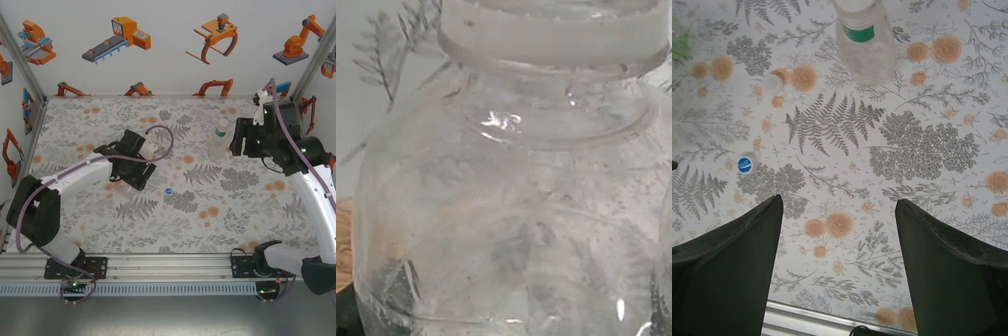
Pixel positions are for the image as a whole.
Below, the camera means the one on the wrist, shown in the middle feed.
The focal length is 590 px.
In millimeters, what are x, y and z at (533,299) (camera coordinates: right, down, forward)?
(5, 21, 92)

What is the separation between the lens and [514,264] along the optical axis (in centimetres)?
9.4

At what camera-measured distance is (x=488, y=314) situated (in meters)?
0.091

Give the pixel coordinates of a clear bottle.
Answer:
(529, 214)

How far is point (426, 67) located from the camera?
0.189 m

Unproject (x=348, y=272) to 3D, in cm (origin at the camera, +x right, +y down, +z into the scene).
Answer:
(-5.7, 3.9, 21.8)

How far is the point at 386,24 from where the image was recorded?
184 millimetres

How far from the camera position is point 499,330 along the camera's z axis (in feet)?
0.296

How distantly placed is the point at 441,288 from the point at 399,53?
110 millimetres

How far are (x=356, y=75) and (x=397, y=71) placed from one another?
0.014 meters

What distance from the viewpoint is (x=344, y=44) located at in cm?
18.7

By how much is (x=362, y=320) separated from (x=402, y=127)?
9.9cm

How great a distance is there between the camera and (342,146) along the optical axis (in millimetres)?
200

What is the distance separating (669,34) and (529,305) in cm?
11.9

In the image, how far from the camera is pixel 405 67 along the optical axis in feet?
0.620
